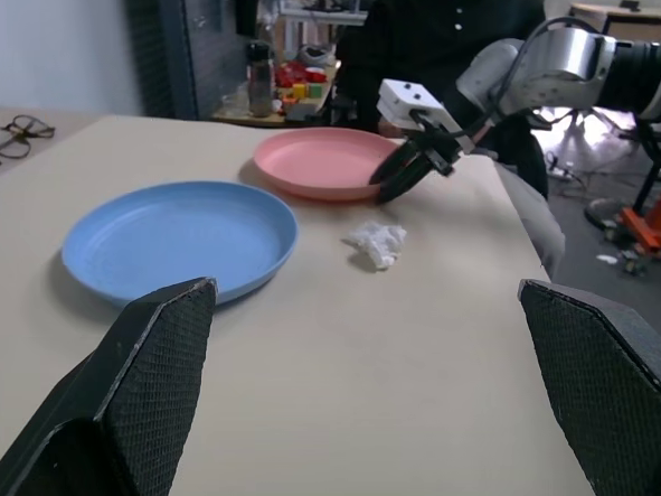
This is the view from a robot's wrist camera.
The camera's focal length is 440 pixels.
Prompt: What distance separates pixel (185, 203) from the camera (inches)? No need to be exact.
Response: Approx. 17 inches.

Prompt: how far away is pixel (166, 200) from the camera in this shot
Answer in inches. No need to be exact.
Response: Approx. 17 inches.

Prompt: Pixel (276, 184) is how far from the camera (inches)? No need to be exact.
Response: Approx. 19 inches.

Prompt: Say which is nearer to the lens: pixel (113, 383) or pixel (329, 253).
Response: Pixel (113, 383).

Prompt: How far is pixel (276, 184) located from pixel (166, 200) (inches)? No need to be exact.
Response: Approx. 5 inches.

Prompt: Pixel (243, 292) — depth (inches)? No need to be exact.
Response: Approx. 13 inches.

